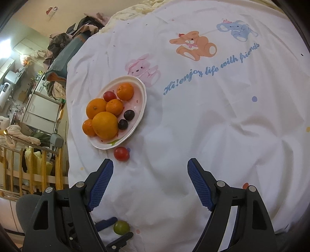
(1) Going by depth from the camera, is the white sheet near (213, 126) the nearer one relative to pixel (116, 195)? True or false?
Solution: True
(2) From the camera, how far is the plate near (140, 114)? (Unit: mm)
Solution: Approx. 232 mm
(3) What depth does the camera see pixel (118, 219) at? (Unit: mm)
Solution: Approx. 186 mm
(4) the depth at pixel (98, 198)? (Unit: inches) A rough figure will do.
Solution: Approx. 3 in
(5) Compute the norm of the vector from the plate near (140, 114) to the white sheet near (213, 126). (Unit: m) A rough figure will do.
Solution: Approx. 0.14 m
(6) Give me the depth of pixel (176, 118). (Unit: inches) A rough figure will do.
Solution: Approx. 8 in
